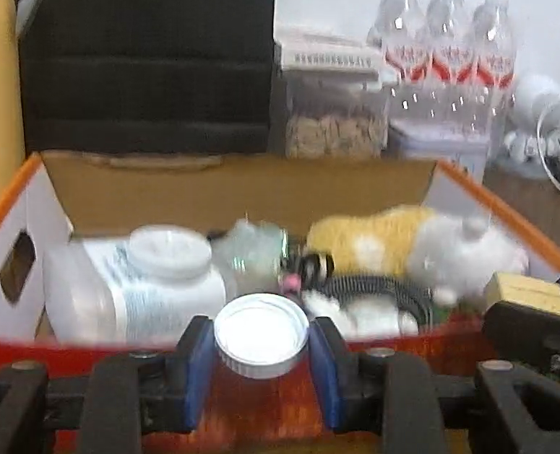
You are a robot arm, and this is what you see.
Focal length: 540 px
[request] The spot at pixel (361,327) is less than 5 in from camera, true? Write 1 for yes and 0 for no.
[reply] 0
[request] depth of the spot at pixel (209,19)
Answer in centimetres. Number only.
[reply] 48.1
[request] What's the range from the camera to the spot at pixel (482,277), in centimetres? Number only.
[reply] 27.8
